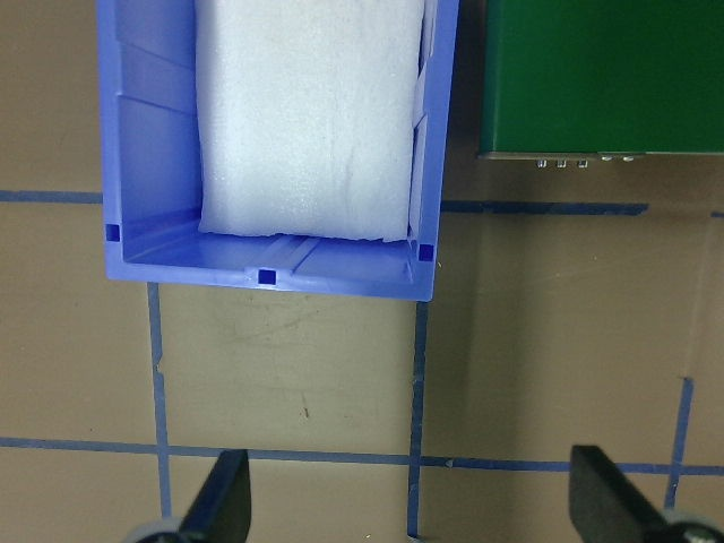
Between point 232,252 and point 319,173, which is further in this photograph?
point 319,173

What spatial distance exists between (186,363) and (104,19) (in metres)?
0.307

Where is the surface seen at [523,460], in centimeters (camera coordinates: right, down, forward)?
(14.7, 18.5, 51.5)

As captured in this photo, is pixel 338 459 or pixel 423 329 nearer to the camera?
pixel 423 329

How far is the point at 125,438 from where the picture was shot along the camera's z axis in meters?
0.530

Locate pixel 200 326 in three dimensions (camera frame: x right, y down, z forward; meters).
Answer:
(-0.159, 0.052, 0.493)

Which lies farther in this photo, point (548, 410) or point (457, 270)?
point (548, 410)

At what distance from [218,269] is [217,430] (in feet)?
0.824

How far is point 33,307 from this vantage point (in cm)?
49.7

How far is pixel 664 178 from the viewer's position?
438 millimetres

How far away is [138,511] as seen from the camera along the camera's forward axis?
21.78 inches

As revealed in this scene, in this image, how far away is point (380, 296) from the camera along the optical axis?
1.080 ft

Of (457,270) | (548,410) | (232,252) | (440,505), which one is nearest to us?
(232,252)

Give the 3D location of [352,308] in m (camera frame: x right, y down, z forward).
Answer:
(-0.018, 0.034, 0.481)

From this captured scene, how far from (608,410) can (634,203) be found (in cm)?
19.5

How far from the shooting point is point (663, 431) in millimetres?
500

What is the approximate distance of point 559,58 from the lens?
0.350 m

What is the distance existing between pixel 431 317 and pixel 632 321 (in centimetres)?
17.9

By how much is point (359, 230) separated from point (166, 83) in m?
0.174

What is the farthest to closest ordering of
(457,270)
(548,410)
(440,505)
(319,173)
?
1. (440,505)
2. (548,410)
3. (457,270)
4. (319,173)

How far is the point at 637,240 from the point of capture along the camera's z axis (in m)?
0.453

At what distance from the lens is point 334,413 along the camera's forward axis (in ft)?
1.675

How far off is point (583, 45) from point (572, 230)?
0.159m
